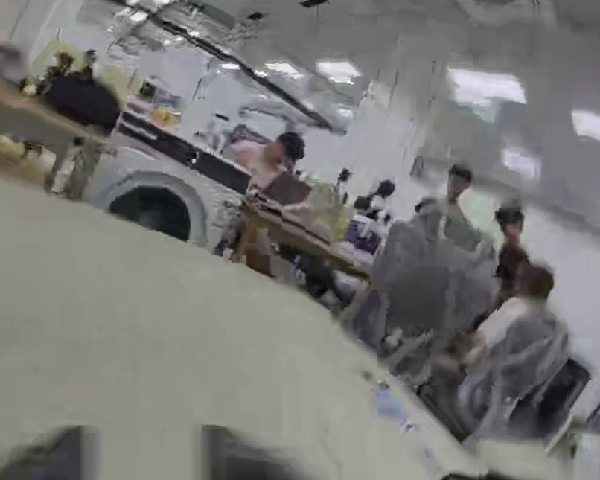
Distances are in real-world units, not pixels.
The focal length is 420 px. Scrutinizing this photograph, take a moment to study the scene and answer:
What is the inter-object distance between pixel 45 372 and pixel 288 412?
0.404 m

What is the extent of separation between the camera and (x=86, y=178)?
4.374ft

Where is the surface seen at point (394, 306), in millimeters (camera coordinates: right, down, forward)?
(418, 277, 1842)

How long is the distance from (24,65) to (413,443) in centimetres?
162.6

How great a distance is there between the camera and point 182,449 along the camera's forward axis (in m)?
0.411

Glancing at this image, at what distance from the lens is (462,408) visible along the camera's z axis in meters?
1.999

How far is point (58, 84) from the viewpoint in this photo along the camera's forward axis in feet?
3.895

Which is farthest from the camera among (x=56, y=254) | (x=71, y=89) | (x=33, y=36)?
(x=33, y=36)

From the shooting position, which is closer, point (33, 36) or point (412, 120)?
point (33, 36)

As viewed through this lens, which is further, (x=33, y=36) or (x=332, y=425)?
(x=33, y=36)

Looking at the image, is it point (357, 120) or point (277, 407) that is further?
point (357, 120)

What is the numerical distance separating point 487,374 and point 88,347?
2.078m

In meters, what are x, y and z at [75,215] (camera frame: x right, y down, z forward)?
(-0.529, -0.062, 0.909)

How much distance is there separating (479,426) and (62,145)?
2.230 m

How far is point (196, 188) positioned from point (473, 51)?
25.369 ft

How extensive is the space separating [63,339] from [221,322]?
0.418 m

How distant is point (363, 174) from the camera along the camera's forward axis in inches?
283.75

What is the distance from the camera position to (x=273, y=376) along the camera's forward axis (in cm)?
74.5

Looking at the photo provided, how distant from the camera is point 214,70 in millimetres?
8255

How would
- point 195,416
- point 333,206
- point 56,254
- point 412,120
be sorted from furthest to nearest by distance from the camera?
point 412,120 > point 333,206 > point 56,254 > point 195,416

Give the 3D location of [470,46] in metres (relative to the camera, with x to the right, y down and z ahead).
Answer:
(3.487, -3.491, 7.377)

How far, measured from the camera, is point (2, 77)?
1.116 m

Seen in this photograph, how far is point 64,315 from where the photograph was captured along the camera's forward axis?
48.6cm
